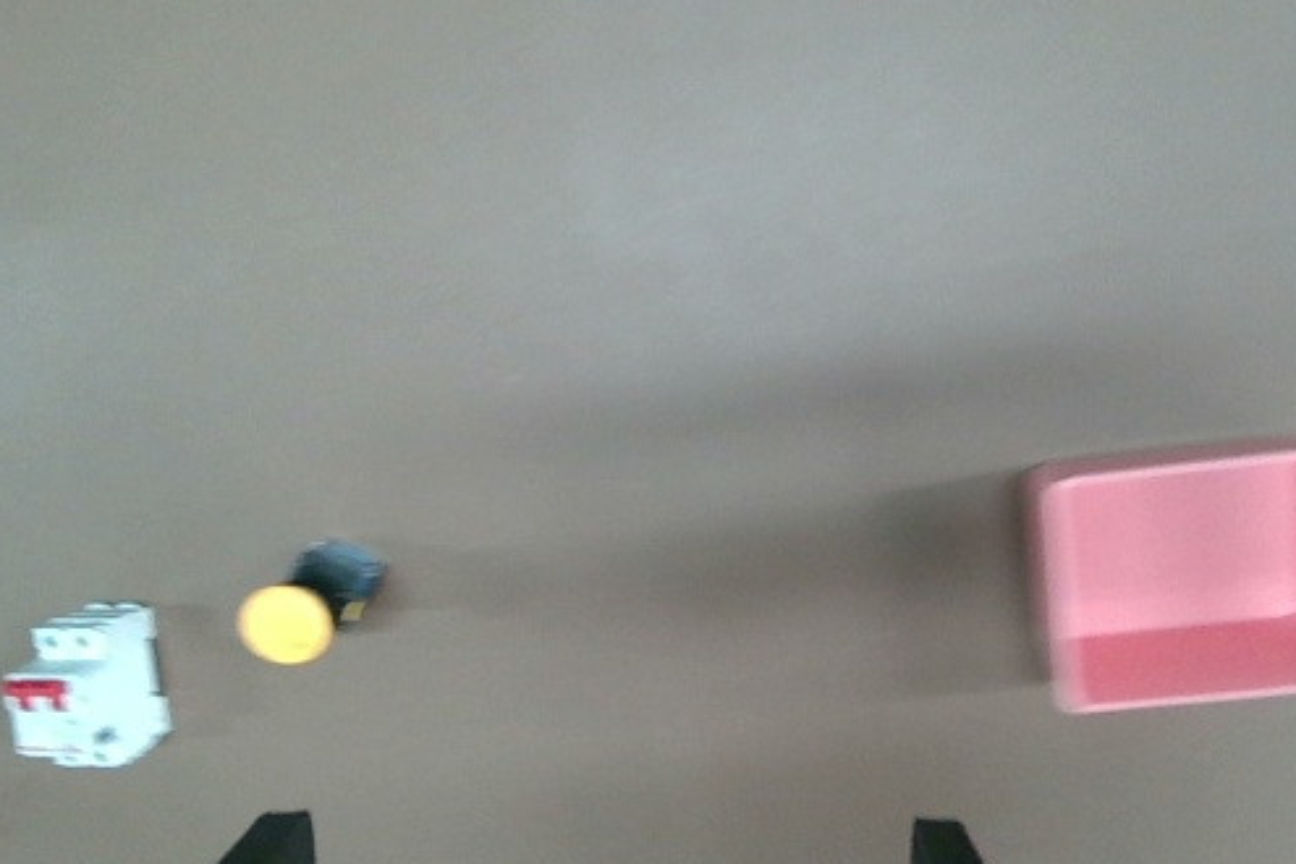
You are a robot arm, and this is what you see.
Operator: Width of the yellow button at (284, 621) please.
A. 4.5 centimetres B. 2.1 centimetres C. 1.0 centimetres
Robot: A.
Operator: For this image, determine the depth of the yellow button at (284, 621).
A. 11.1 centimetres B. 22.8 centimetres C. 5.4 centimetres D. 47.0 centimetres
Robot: D.
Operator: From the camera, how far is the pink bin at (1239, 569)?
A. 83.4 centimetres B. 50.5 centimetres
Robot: B.
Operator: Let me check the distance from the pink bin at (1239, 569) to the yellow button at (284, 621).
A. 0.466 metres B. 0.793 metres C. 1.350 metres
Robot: A.
